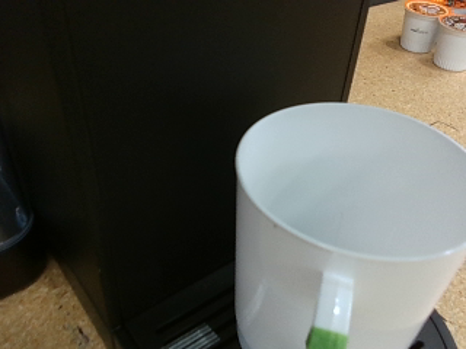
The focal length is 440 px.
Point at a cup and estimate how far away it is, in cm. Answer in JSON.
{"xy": [421, 13], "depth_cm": 46.7}
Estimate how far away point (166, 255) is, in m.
0.172
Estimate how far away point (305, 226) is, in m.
0.177
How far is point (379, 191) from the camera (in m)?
0.162
